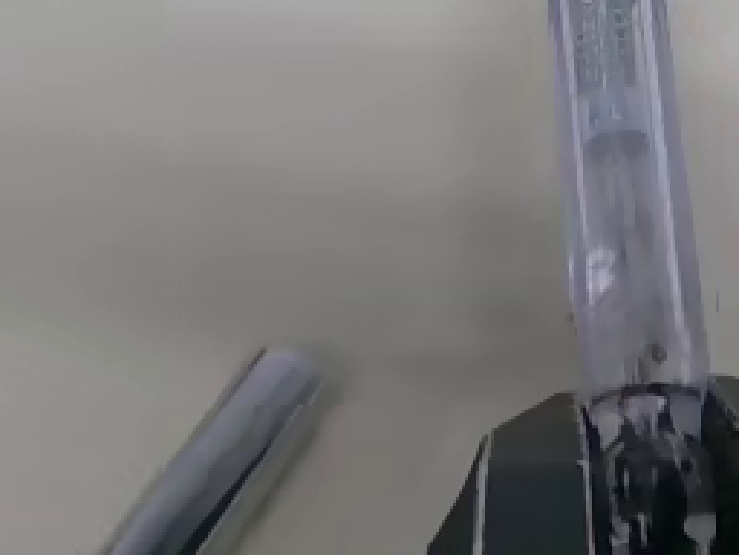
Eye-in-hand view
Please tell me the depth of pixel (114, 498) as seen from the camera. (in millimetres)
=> about 111 millimetres
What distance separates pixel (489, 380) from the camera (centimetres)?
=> about 11.2 centimetres
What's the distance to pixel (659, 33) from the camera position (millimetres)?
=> about 111 millimetres
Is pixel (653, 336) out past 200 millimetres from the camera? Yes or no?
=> no
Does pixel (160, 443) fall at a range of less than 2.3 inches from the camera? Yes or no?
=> no
